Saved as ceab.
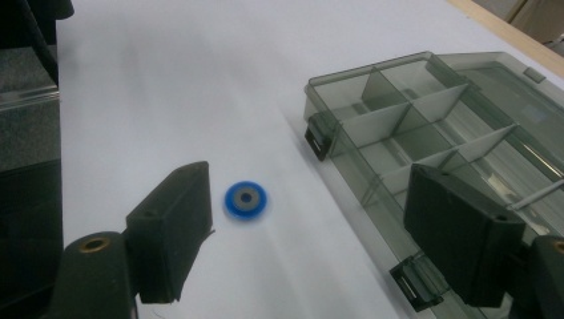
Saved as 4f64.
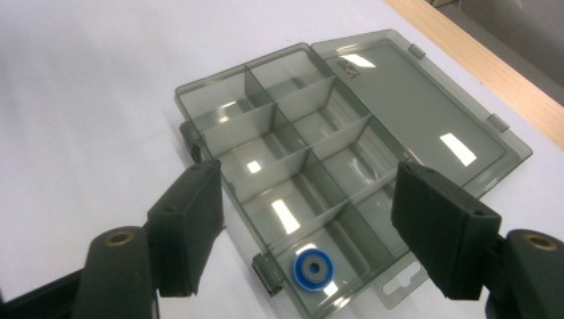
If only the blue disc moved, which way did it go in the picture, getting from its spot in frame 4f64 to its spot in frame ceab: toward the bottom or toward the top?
toward the top

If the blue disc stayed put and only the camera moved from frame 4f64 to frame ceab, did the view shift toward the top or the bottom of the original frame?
the bottom

